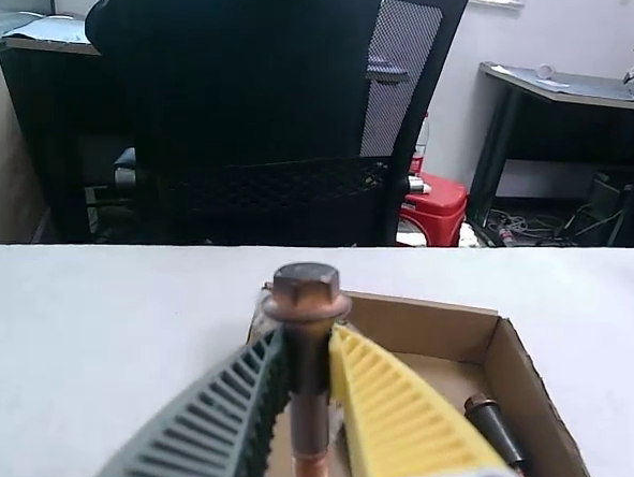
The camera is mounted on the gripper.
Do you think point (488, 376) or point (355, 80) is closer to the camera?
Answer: Point (488, 376), it seems.
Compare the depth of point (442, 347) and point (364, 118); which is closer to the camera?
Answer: That would be point (442, 347).
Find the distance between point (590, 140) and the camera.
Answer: 180.8cm or so.
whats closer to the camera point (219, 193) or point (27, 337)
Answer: Point (27, 337) is closer.
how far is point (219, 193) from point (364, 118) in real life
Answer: Roughly 20.7cm in a straight line.
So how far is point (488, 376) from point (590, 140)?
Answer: Looks like 183.5cm.
